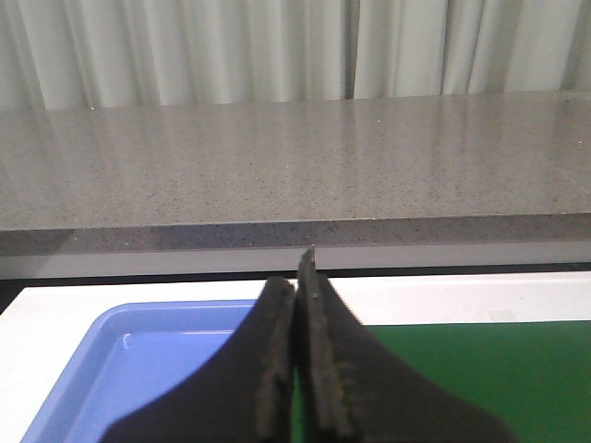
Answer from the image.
Distance between the point at (x=218, y=192) and the blue tray located at (x=138, y=361) please
Tell me briefly.
Around 0.26 metres.
what is distance between the point at (x=376, y=83) and the point at (x=238, y=108)
Tell me briefly.
About 0.35 metres.
I'm wondering how far the point at (x=299, y=87) is from the point at (x=24, y=360). Tell me briefly.
It's about 0.85 metres.
